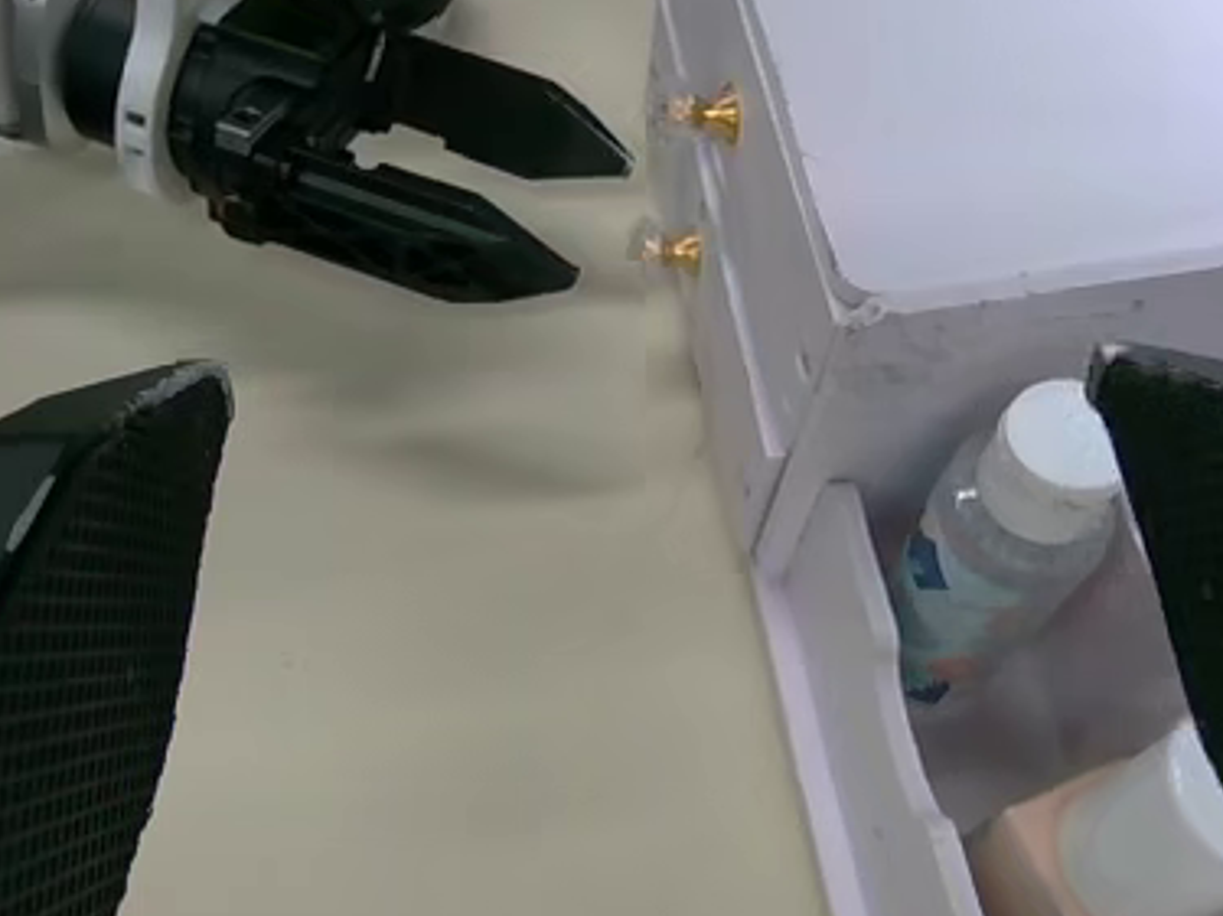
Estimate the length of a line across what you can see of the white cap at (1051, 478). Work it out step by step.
True size ≈ 2.4 cm
Opposite edges: (1012, 405), (1080, 532)
Apparent size = sqrt((1080 - 1012)^2 + (532 - 405)^2) = 144 px
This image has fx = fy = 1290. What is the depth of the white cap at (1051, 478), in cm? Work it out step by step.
Distance from the camera = focal length * true size / apparent size = 1290 * 2.4 / 144 = 21.5 cm
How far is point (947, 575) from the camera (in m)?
0.245
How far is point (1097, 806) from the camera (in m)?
0.202
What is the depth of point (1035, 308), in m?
0.227
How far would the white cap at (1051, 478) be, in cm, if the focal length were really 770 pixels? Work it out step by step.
Distance from the camera = focal length * true size / apparent size = 770 * 2.4 / 144 = 12.8 cm
